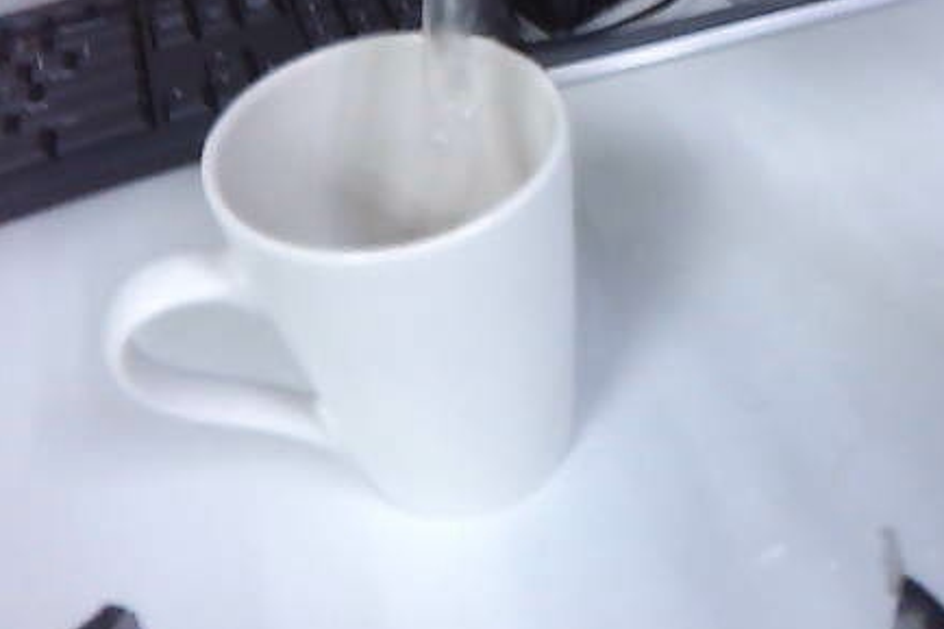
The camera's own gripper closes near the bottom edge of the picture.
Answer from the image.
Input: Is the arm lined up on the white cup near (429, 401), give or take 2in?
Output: nope
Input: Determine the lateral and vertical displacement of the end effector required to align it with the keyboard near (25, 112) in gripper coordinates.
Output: 9.1in to the left and 3.0in down
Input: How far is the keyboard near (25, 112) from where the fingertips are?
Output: roughly 15.6in
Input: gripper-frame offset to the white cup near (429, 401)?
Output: 1.4in to the left, 3.0in down and 5.0in forward
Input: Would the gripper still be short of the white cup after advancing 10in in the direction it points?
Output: nope
